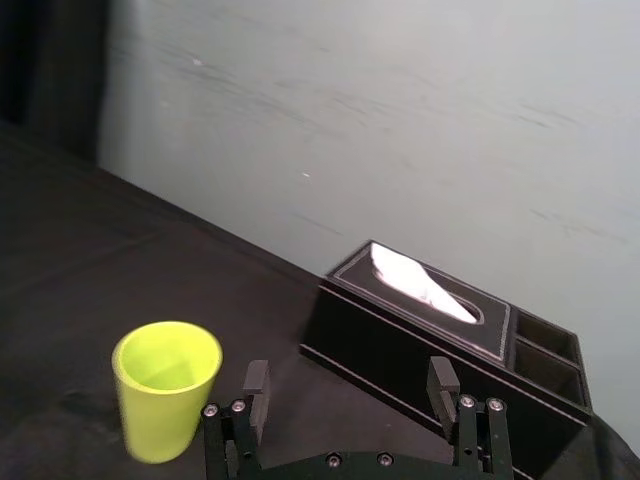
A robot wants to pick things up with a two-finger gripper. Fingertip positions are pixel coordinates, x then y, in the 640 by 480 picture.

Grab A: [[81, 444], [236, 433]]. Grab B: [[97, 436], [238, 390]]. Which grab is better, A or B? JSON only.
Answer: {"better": "B", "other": "slips"}

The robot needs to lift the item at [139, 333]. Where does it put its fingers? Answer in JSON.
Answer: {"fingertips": [[95, 385], [229, 385]]}

